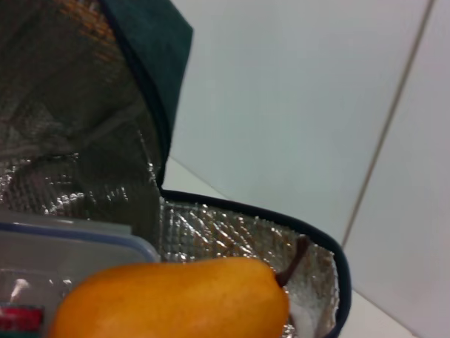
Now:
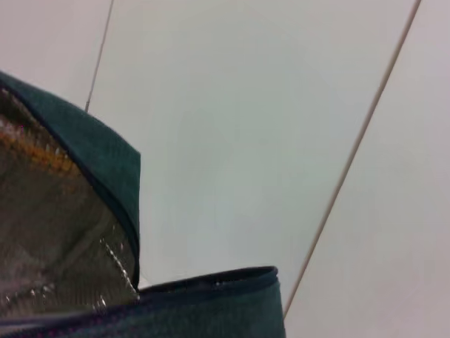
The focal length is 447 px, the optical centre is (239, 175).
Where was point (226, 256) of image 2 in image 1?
[286, 149]
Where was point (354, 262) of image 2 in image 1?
[443, 135]
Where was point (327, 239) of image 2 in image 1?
[408, 112]
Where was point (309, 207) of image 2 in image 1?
[383, 75]
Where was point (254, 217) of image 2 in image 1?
[316, 99]
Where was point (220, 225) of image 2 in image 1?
[276, 115]
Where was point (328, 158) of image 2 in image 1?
[407, 8]
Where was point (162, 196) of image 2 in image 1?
[208, 91]
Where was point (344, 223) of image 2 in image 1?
[430, 88]
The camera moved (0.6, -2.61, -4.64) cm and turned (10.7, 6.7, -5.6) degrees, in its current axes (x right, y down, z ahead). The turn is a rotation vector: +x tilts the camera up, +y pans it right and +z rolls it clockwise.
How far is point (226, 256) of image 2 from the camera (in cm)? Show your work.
In image 1: (286, 149)
Lens distortion: small
Corrected for the turn = (286, 149) rotated by (-10.7, -6.7, 5.6) degrees = (232, 235)
Disparity in y = 235 − 256 = -21 px
Pixels from centre = 235 − 175 = 60 px
Depth = (focal length × move down − pixels from centre × move ahead) / disparity = (447 × (-2.61) − 60 × (-4.64)) / (-21) = (-1166.67 − (-278.4)) / (-21) = -888.27 / (-21) = 42.3 cm
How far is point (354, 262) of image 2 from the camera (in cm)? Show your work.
In image 1: (443, 135)
Lens distortion: small
Corrected for the turn = (443, 135) rotated by (-10.7, -6.7, 5.6) degrees = (382, 235)
Disparity in x = 382 − 354 = 28 px
Pixels from centre = 382 − 239 = 143 px
Depth = (focal length × move right − pixels from centre × move ahead) / disparity = (447 × 0.6 − 143 × (-4.64)) / 28 = (268.2 − (-663.52)) / 28 = 931.72 / 28 = 33.3 cm
